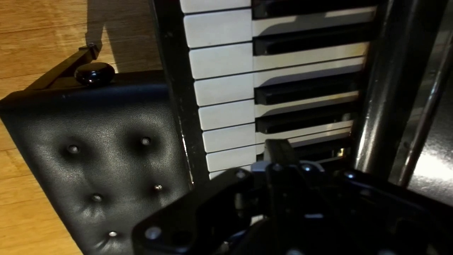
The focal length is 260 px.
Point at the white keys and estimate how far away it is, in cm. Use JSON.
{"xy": [226, 88], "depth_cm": 21.0}
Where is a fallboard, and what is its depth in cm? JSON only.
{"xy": [382, 106], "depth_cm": 21.9}
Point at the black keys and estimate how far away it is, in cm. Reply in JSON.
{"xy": [308, 88], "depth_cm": 21.6}
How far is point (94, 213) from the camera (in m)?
0.627
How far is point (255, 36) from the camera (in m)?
0.191
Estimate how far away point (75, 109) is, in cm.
48.9
